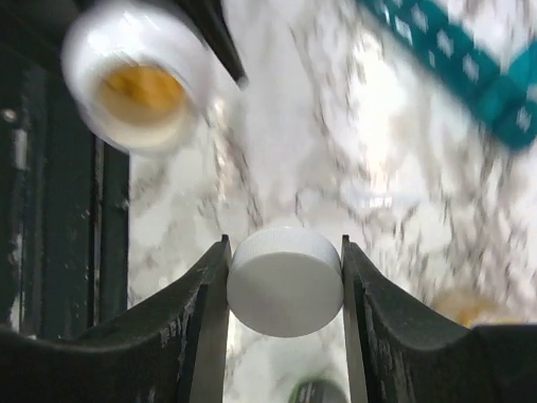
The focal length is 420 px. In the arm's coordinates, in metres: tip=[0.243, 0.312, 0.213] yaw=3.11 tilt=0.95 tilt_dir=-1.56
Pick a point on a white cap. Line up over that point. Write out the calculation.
White cap: pixel (285, 284)
Spot straight below the gripper: (288, 252)
Gap right in the picture: about 0.001 m
Gap up in the picture: about -0.009 m
Picture right, in the arm's axes = (cos(yaw), sin(yaw)) = (cos(3.11), sin(3.11)) = (-1.000, 0.032)
Picture up, in the arm's axes = (-sin(yaw), cos(yaw)) = (-0.032, -1.000)
Move = gap right * picture right + gap up * picture up = 0.001 * (-1.000, 0.032) + (-0.009) * (-0.032, -1.000) = (-0.001, 0.009) m
Target = tip + move = (0.243, 0.312) + (-0.001, 0.009) = (0.242, 0.321) m
Distance to move = sqrt((-0.001)^2 + 0.009^2) = 0.009 m
Lined up before the move (within 0.02 m)? 0.009 < 0.02, so yes
